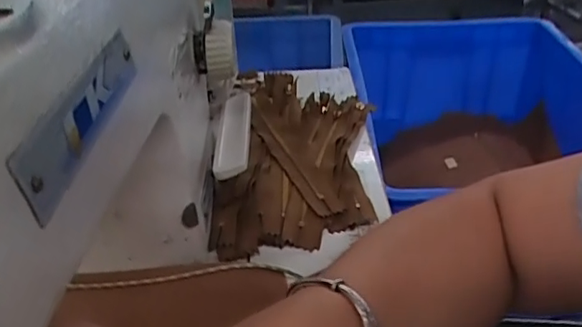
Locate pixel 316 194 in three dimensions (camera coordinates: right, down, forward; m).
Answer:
(0.020, 0.025, 0.438)

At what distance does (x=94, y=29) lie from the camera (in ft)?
0.695

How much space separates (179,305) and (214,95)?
7.66 inches

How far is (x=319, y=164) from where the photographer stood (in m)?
0.467

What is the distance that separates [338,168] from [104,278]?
0.682ft

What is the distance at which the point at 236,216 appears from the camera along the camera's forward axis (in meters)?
0.412

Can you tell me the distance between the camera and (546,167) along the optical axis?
1.123ft

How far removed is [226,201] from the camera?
428mm

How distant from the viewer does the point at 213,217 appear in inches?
16.63

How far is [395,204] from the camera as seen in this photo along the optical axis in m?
0.565

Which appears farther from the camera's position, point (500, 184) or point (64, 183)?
point (500, 184)

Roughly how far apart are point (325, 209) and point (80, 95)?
10.32 inches

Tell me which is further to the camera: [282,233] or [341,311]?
[282,233]

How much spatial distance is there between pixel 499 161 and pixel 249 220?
0.614m

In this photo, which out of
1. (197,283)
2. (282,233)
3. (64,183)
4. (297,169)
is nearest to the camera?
(64,183)

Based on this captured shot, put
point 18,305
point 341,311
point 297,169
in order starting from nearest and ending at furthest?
point 18,305, point 341,311, point 297,169

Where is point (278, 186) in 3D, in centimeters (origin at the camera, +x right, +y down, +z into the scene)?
(-1.0, 1.8, 43.4)

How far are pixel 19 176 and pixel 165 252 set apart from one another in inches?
8.37

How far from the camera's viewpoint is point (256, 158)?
474 mm

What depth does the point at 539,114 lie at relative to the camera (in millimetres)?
922

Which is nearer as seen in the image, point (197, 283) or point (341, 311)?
point (341, 311)

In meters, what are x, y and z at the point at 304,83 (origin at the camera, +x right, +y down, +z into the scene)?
(0.016, -0.092, 0.634)

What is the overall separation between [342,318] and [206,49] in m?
0.205
